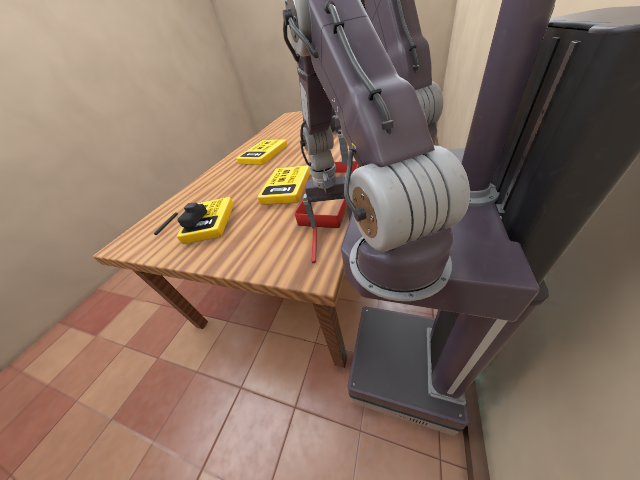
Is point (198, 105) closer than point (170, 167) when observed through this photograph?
No

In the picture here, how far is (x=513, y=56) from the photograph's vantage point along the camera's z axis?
0.913ft

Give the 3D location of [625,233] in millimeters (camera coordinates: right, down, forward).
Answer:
(519, -11, 383)

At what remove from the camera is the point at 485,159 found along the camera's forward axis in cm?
36.3

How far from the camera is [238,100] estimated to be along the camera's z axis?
3501 mm

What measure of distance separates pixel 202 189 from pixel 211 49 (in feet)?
9.24

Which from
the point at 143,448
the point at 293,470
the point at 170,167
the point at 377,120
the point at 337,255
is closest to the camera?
the point at 377,120

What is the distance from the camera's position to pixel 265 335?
1413 mm

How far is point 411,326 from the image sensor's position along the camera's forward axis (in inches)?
41.63

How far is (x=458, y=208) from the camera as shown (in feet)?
0.78

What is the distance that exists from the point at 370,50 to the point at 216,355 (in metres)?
1.60

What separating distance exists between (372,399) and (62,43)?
123.73 inches

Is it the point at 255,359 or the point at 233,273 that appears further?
the point at 255,359

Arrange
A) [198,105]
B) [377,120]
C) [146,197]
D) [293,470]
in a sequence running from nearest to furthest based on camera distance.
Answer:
[377,120]
[293,470]
[146,197]
[198,105]

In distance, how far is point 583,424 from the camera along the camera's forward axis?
43.4 centimetres

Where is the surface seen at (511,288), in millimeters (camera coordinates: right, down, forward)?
(239, 61, 282)

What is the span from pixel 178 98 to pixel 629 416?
11.889 feet

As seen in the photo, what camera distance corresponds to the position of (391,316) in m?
1.11

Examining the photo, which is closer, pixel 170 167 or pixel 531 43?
pixel 531 43

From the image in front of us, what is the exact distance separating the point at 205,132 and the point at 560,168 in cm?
351.3

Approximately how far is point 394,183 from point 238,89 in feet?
13.74

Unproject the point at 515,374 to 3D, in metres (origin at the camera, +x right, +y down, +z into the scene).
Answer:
(0.590, 0.406, 0.681)

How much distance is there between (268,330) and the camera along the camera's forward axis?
143.5 cm
